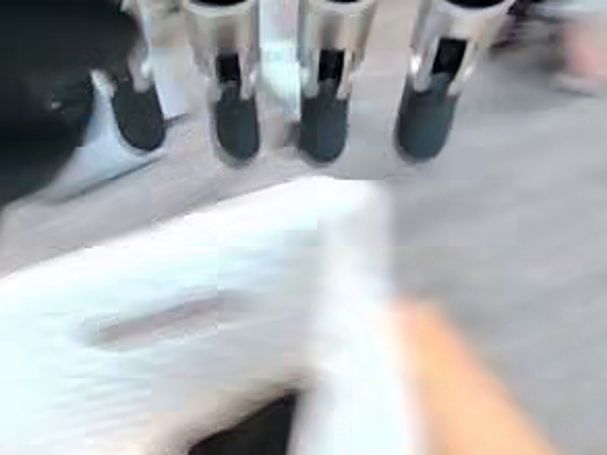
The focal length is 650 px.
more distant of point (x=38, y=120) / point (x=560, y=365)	point (x=560, y=365)
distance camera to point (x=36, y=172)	6.0 cm
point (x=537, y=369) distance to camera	100.3 cm
